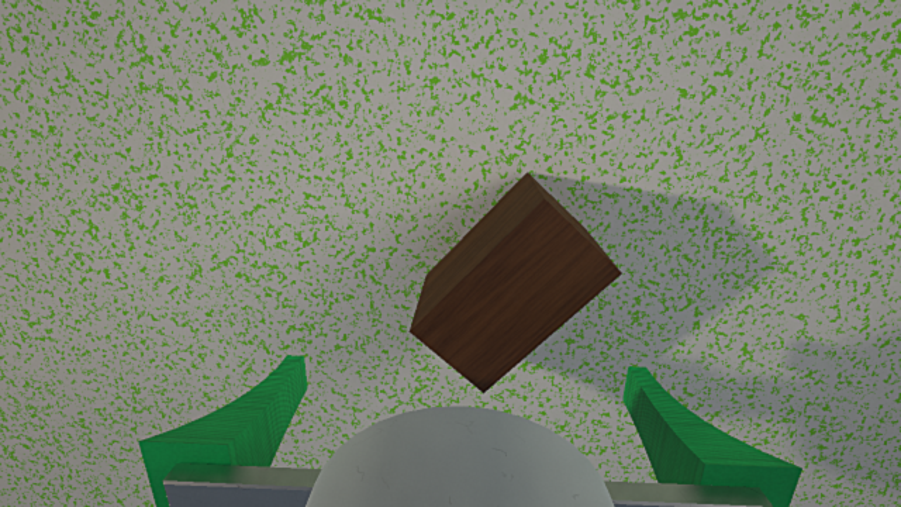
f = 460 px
Which way to the block seen at (510,285) from the tool tip, left or right?
Answer: Right
Please find the distance between point (890,80) and the gripper's fingertips. (Unit: inches) No need to be exact. Write numbers in words.
Answer: Seven inches
After a 1 inch push forward along its pointing axis, is the end effector still shy of point (517,183)?
Answer: Yes
how far to strafe and how far to raise or lower to aim at point (517,183)
(Unit: inches) No need to be exact. Write numbers in words.
Answer: One inch to the right, two inches up
